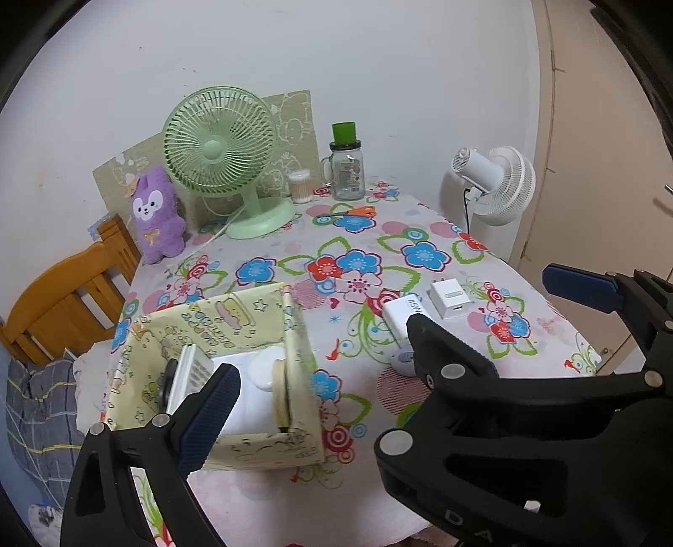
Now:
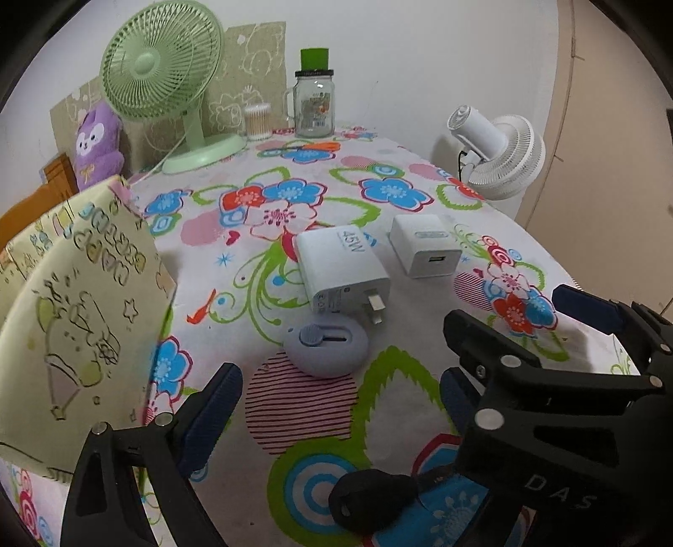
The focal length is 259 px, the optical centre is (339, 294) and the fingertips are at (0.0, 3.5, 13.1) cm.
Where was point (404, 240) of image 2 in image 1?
[439, 300]
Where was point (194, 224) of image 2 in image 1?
[296, 291]
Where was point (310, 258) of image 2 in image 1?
[396, 318]
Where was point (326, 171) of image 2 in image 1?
[375, 241]
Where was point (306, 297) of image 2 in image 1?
[393, 337]
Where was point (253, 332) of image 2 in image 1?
[370, 359]
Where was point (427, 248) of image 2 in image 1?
[453, 303]
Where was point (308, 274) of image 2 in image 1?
[395, 326]
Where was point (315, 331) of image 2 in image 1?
[405, 355]
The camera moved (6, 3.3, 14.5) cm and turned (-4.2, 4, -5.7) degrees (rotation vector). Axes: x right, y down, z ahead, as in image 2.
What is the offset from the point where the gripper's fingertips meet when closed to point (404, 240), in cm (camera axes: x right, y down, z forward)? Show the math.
In image 1: (439, 300)
Lens distortion: small
With the camera's turn undone = (439, 300) rotated by (4.2, -4, 5.7) degrees = (419, 290)
Parallax in y = 290 − 240 = 50 px
Pixels from centre = 290 − 294 = -4 px
Depth = (focal length × move down − pixels from centre × move ahead) / parallax = (259 × 3.3 − (-4) × 14.5) / 50 = (854.7 − (-58)) / 50 = 912.7 / 50 = 18.3 cm
Right of the camera ≈ 4.8 cm
Down from the camera ≈ -4.0 cm
Offset = (right, down, depth) − fingertips = (4.8, -4.0, 18.3) − (0.0, 3.5, 13.1) = (4.8, -7.5, 5.2) cm
Would closing now pinch that exact spot? no
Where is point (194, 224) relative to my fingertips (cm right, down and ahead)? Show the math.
In image 1: (296, 291)
Lens distortion: too large to triangulate
Depth ≈ 22.6 cm
Right of the camera ≈ -14.6 cm
Down from the camera ≈ -7.1 cm
Offset = (right, down, depth) − fingertips = (-14.6, -7.1, 22.6) − (0.0, 3.5, 13.1) = (-14.6, -10.6, 9.5) cm
Would closing now pinch that exact spot? no
